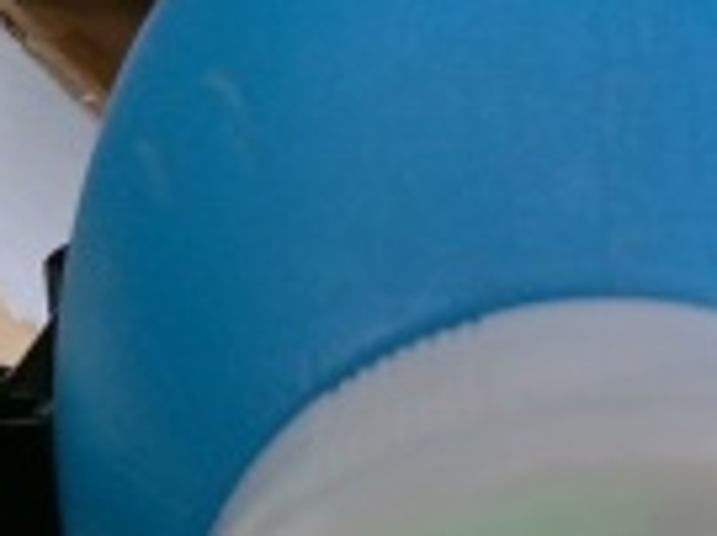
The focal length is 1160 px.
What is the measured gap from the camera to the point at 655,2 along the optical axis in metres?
0.08

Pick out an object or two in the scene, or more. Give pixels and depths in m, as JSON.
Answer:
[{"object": "bottle", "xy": [560, 145], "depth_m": 0.081}]

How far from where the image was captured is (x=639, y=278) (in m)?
0.08

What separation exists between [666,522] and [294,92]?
4.3 centimetres

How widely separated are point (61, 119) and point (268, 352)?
13.16 inches

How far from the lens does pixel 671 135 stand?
3.18 inches

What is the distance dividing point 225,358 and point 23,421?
0.087 ft

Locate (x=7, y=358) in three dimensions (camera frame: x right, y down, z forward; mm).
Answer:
(-128, 33, 424)

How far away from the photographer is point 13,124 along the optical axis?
0.40 metres

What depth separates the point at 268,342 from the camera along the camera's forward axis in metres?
0.08

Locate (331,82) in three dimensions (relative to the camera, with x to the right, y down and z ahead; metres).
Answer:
(-0.002, -0.014, 0.085)

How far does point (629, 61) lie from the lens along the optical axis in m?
0.08

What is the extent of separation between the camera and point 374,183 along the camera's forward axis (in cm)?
8.2

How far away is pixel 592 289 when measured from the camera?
7.8cm
